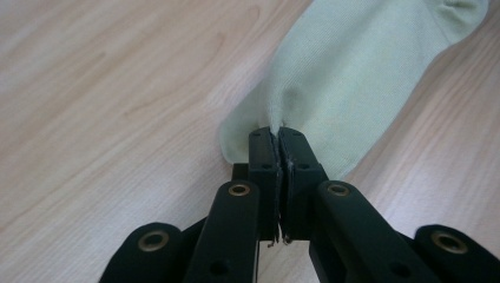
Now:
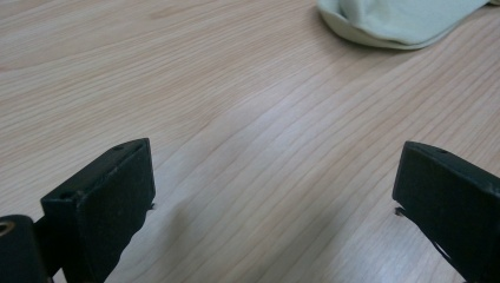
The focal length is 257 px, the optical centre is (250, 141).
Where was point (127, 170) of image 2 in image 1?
on the gripper
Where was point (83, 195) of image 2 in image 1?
on the gripper
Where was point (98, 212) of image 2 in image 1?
on the gripper
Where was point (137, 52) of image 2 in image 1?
out of view
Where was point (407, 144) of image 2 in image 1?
on the gripper
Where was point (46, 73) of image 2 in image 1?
out of view
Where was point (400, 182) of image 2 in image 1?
on the gripper
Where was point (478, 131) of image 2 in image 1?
out of view
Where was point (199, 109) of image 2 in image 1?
out of view
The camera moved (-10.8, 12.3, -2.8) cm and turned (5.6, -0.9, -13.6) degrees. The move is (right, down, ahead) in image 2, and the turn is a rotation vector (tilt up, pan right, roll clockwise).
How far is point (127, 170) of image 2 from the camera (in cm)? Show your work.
Match in image 1: it moves with the camera, so can't triangulate
Depth by eye ≈ 7.4 cm
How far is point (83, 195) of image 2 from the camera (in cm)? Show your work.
Match in image 1: it moves with the camera, so can't triangulate
Depth by eye ≈ 5.7 cm
